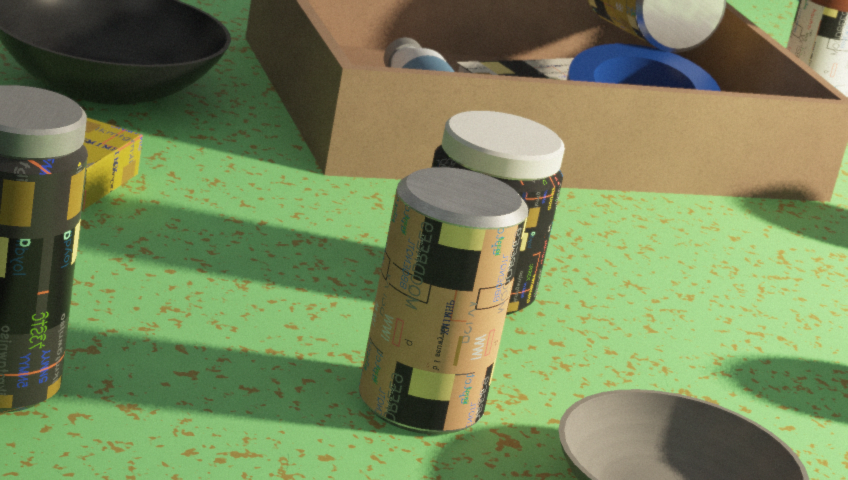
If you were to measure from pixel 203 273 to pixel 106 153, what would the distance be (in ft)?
0.373

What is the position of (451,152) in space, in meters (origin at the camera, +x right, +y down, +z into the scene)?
(0.015, -0.049, 1.057)

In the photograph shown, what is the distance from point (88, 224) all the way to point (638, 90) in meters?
0.392

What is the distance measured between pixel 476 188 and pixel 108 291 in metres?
0.227

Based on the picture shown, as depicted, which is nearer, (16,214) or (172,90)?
(16,214)

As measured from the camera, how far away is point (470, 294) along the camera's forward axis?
915mm

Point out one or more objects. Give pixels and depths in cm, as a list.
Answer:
- can [442, 299]: 91.4 cm

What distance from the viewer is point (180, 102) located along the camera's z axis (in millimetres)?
1306

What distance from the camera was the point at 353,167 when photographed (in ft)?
4.058

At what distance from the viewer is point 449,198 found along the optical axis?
0.915m

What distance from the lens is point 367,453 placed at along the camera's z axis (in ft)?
3.026

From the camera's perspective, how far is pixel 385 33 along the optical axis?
1.478 metres

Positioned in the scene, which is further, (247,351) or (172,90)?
(172,90)

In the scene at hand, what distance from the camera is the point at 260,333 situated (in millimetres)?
1016

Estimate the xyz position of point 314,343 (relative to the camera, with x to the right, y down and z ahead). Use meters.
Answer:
(-0.059, 0.056, 1.017)

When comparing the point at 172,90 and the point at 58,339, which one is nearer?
the point at 58,339

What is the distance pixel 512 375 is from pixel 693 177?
34.4cm

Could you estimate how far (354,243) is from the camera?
3.755ft
